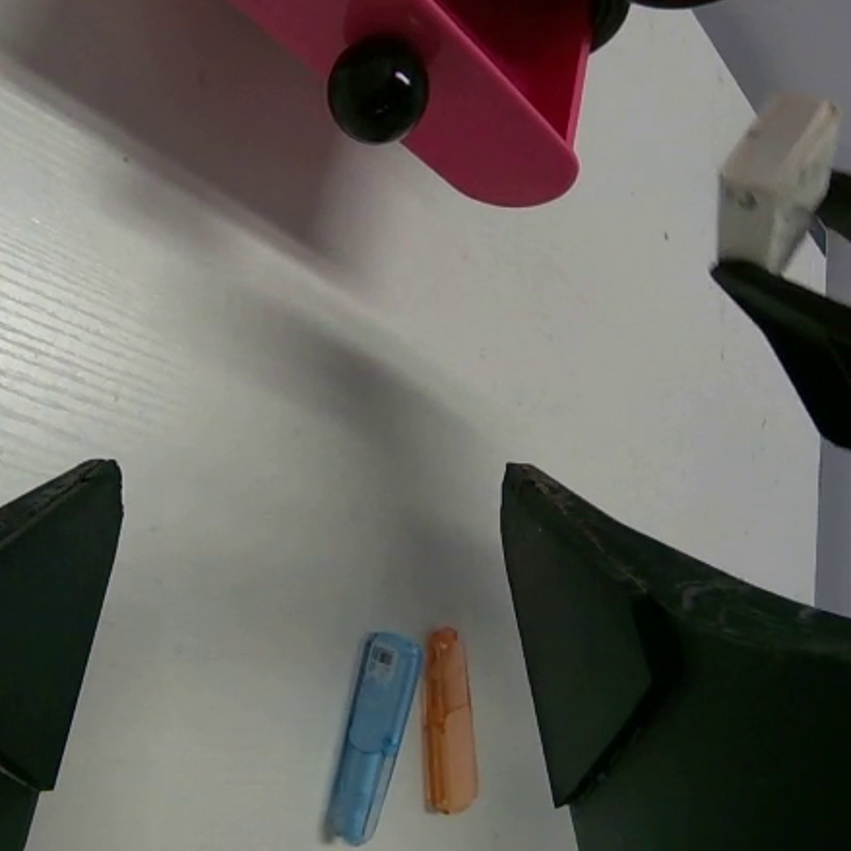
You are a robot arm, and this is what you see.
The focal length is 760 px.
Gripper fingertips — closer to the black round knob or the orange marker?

The black round knob.

